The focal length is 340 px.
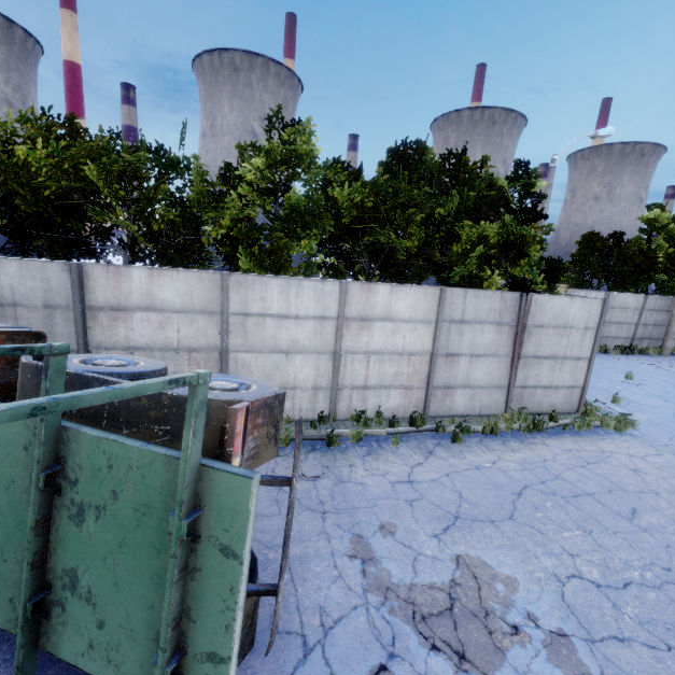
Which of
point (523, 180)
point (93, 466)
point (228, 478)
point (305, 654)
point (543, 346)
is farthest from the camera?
point (523, 180)

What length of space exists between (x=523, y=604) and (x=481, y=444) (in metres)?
4.41

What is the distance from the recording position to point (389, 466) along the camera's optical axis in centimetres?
740

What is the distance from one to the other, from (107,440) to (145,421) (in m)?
0.31

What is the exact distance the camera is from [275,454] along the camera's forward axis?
3.58m

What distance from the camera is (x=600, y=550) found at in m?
5.57

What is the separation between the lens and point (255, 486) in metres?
2.52

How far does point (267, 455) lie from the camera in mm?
3456

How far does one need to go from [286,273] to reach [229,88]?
81.9 meters

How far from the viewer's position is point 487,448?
852 cm

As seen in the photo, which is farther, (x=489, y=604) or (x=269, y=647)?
(x=489, y=604)

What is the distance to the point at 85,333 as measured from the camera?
24.1 ft

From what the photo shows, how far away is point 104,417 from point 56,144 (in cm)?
835

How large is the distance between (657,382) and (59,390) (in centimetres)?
2128

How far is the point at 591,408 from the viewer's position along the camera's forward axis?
11236 millimetres

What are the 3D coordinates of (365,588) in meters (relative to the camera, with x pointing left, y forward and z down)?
(-0.37, 4.59, 3.32)

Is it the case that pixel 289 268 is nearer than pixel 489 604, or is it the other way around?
pixel 489 604

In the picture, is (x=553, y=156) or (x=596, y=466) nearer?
(x=596, y=466)

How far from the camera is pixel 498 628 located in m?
4.22

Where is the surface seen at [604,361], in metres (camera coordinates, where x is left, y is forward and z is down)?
(-14.85, 19.21, 1.32)

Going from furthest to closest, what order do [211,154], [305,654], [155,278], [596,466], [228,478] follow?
[211,154]
[596,466]
[155,278]
[305,654]
[228,478]

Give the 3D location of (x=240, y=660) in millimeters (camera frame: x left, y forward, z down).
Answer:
(988, 3534, 3290)

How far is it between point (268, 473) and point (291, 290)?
404 cm
